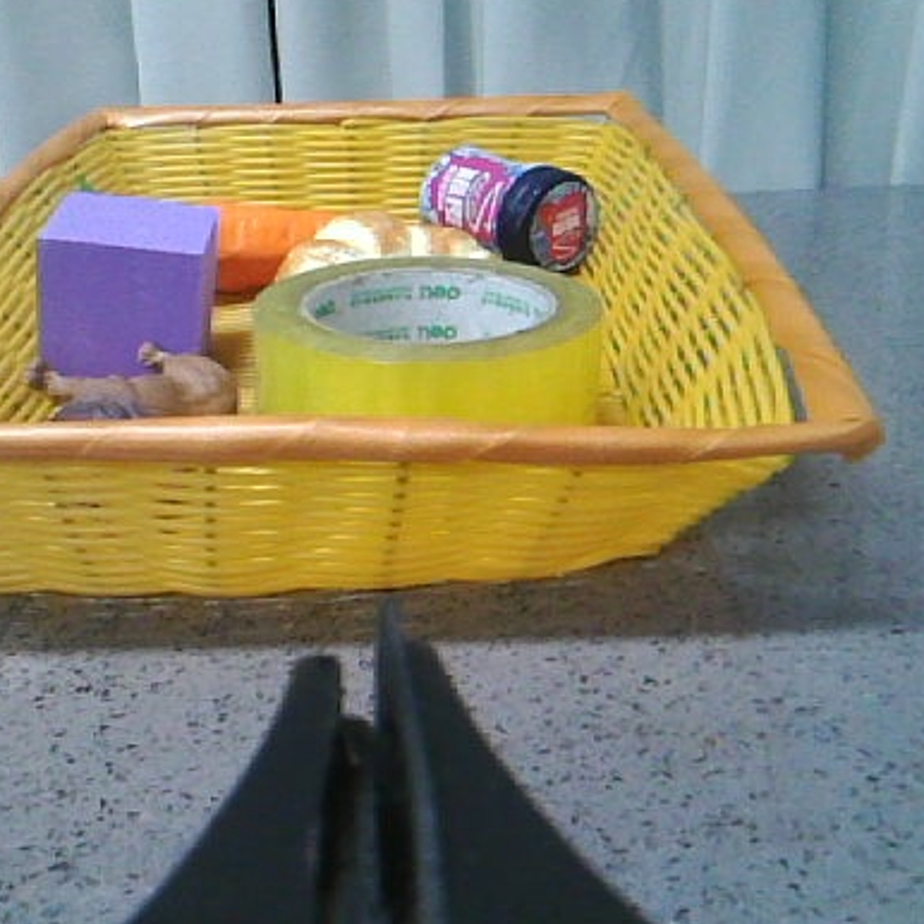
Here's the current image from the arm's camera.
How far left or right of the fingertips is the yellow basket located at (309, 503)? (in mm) Left 13 mm.
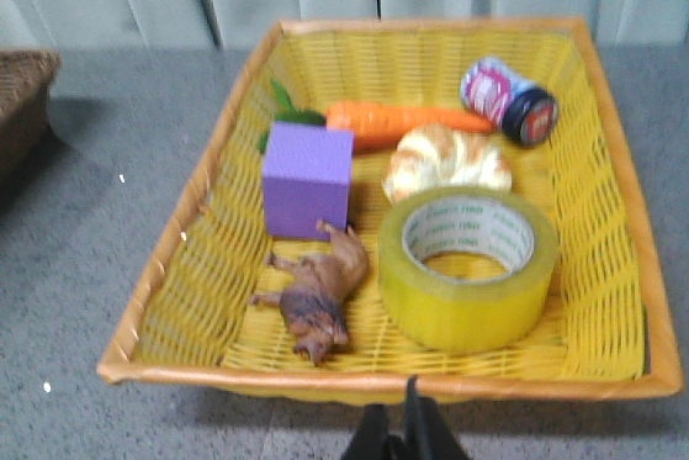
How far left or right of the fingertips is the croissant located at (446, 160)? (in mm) Right 37 mm.
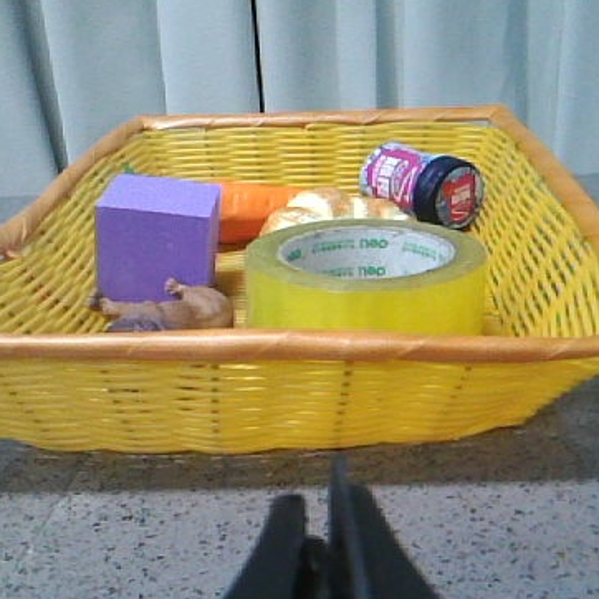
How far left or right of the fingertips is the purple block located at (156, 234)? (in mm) Left 85 mm.
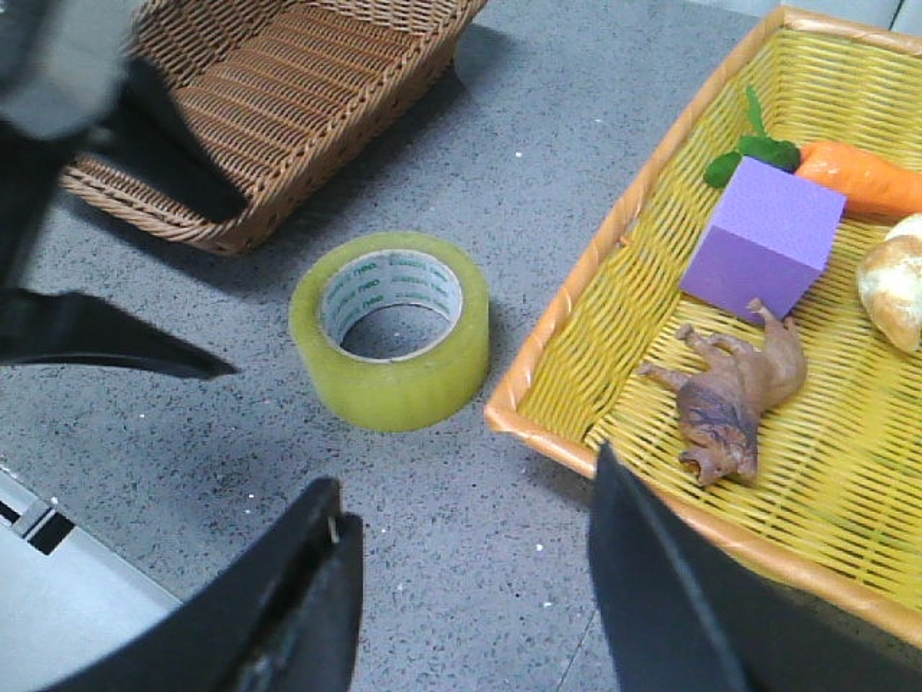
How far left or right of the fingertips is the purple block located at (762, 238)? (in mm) Right 155 mm.
